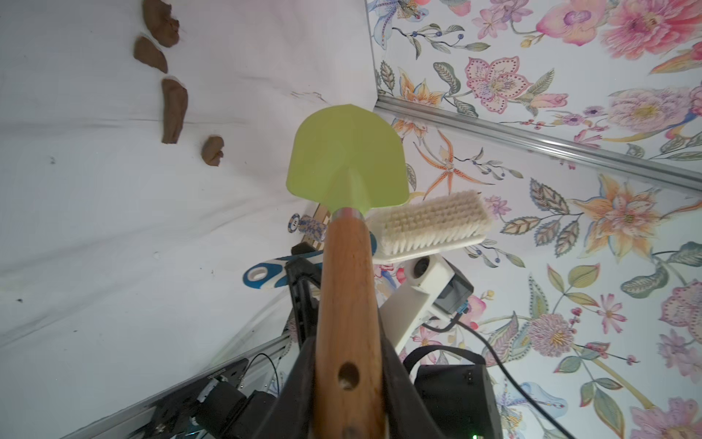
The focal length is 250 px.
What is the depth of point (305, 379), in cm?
7.2
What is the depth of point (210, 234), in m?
0.319
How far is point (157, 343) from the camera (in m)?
0.300
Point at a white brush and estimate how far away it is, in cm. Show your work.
Location: (432, 224)
Endpoints: (425, 201), (435, 253)
Apparent size = √((435 − 425)² + (253 − 201)²) = 53 px
Real size ≈ 3.6 cm
Distance = focal length × real size ÷ apparent size = 250 × 3.6 ÷ 53 = 17.0 cm
